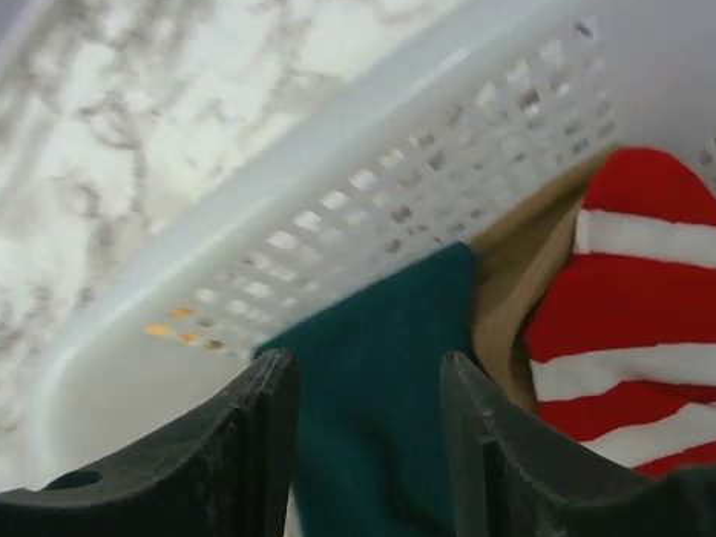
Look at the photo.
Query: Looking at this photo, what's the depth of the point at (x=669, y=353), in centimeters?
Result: 17 cm
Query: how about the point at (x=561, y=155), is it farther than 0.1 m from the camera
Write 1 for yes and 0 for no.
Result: 1
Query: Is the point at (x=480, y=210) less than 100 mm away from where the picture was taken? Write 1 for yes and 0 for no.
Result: 0
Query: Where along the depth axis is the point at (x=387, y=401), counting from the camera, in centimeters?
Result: 21 cm
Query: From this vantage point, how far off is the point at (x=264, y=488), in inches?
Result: 4 in
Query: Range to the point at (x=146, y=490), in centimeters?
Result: 7 cm
